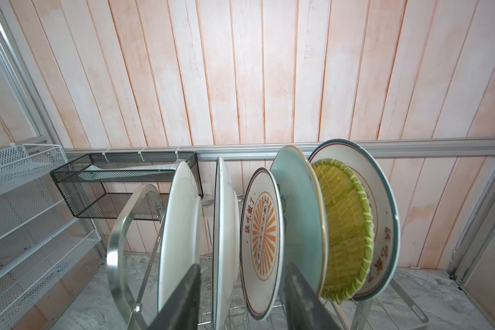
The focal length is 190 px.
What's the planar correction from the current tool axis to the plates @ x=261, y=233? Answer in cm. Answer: 3.1 centimeters to the right and 11.8 centimeters down
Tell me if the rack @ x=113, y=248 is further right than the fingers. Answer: no
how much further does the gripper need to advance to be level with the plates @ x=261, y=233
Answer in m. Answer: about 0.141 meters
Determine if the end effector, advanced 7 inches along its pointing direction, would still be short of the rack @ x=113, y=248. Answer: no
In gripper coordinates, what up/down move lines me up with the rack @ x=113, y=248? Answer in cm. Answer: 7.9 centimeters down
